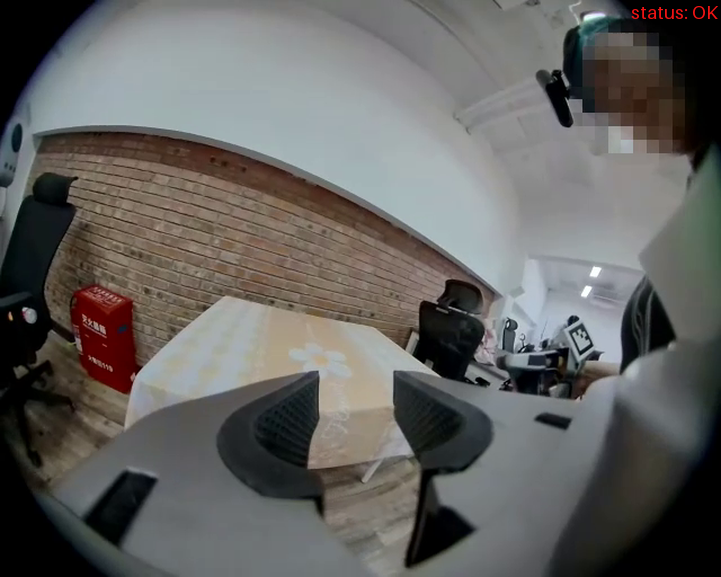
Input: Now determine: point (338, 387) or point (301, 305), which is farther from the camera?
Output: Point (301, 305)
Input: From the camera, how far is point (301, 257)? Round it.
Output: 93 cm
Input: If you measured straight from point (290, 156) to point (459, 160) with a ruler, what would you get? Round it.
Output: 142 cm
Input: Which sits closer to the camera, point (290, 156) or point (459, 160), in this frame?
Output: Point (290, 156)
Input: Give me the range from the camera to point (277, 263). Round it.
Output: 88 cm
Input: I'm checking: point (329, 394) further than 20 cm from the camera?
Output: Yes
